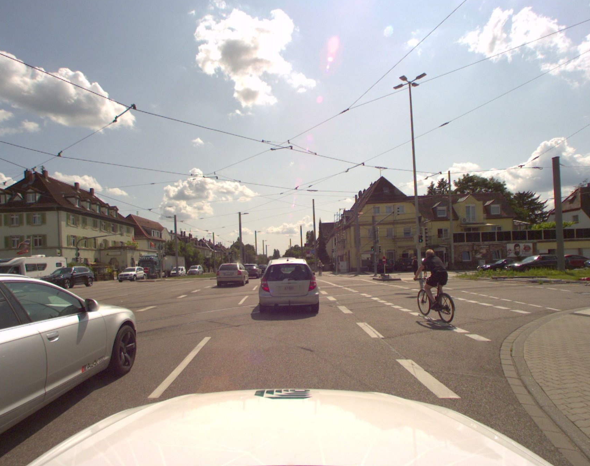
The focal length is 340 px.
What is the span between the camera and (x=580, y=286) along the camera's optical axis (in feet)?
50.9

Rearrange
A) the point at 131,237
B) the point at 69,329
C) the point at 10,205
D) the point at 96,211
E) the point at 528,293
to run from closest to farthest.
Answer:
1. the point at 69,329
2. the point at 528,293
3. the point at 10,205
4. the point at 96,211
5. the point at 131,237

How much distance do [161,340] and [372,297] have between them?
902 cm

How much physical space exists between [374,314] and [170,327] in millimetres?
5434

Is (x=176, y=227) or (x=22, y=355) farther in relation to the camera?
(x=176, y=227)

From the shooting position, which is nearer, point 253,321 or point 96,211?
point 253,321

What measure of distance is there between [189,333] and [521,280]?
798 inches

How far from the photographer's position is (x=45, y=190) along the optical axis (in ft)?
152

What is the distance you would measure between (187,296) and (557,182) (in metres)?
27.6

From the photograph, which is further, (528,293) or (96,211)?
(96,211)

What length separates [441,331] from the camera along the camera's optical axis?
7070 mm

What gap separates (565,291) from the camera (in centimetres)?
1405

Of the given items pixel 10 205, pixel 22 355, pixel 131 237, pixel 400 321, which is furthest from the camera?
pixel 131 237

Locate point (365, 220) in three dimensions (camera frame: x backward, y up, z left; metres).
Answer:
(-45.25, 1.44, -9.12)

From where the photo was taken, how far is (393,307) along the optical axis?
1048 centimetres

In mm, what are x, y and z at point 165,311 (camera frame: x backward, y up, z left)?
(-10456, -2472, 4181)

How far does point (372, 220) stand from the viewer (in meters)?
45.3

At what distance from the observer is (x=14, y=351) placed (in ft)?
8.28

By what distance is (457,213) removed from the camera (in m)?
46.0

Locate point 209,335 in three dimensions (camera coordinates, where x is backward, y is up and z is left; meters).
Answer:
(-6.69, -2.08, 1.76)

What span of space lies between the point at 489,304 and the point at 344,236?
39.9 meters

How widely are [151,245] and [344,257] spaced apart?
126 ft

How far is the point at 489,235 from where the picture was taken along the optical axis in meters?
40.2
